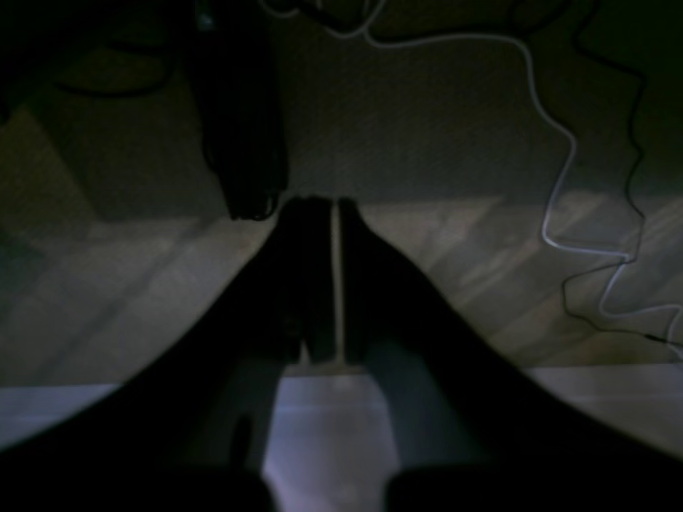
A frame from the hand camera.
Depth to the surface at column 188, row 116, please.
A. 2.780m
B. 0.600m
C. 1.291m
D. 0.278m
B
closer to camera: the surface at column 69, row 227 or the surface at column 65, row 399?
A. the surface at column 65, row 399
B. the surface at column 69, row 227
B
Say the depth of the surface at column 614, row 70.
A. 0.149m
B. 0.576m
C. 0.076m
D. 0.293m
B
What's the distance to the surface at column 48, row 323 from the camera position?
A. 0.920m
B. 0.418m
A
Camera-to-surface at column 550, row 97 range?
A. 0.173m
B. 0.322m
C. 1.112m
D. 0.598m
D
Next, the distance between the surface at column 479, row 170 and the surface at column 550, row 97.
A. 0.147m
B. 0.102m
A
Give the depth of the surface at column 479, row 170 relative to the camera.
A. 0.679m
B. 1.078m
A
